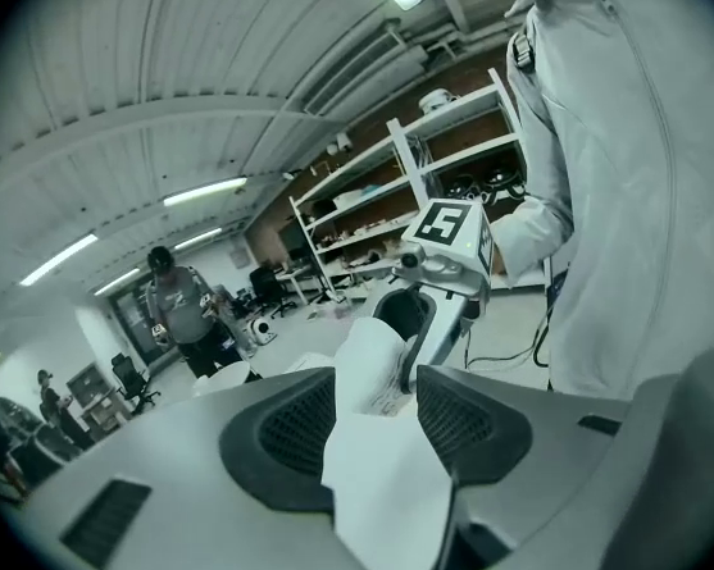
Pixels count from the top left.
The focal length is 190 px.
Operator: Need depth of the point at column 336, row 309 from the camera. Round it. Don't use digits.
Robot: Three hundred eighteen centimetres
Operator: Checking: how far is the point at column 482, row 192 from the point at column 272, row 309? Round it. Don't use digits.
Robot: Five hundred sixty-four centimetres
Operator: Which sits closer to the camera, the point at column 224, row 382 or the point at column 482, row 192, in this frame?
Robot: The point at column 224, row 382
